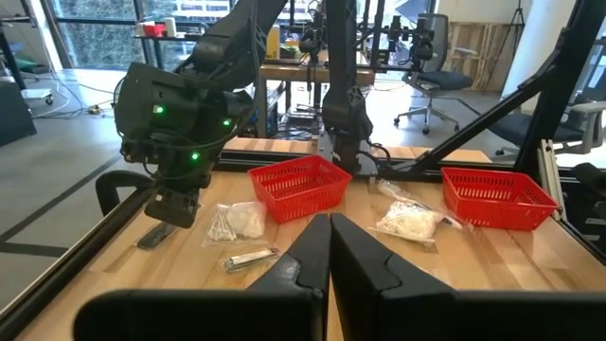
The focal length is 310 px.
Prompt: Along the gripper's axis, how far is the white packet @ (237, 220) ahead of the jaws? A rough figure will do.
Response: Approx. 0.33m.

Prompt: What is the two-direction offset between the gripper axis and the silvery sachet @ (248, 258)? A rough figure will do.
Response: You'd move 0.09m to the left and 0.20m down.

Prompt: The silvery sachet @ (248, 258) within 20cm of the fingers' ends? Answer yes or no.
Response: no

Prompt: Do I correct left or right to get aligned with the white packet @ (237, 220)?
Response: That's left.

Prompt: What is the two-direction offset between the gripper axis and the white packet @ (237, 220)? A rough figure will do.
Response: The gripper should go 0.12m to the left and 0.18m down.

